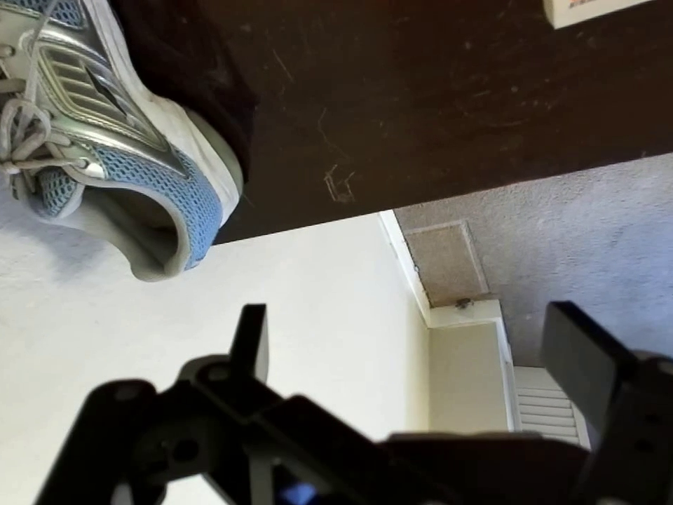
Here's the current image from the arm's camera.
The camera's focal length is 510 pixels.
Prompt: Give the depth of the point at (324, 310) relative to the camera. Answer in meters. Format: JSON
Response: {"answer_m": 0.896}

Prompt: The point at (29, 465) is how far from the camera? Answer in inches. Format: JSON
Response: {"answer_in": 13.7}

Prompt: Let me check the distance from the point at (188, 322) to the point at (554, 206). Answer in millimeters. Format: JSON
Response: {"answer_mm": 1151}

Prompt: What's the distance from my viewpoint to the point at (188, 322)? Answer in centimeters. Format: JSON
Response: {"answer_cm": 53.1}

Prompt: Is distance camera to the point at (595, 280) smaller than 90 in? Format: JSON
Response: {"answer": true}

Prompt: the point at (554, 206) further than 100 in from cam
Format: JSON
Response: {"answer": false}

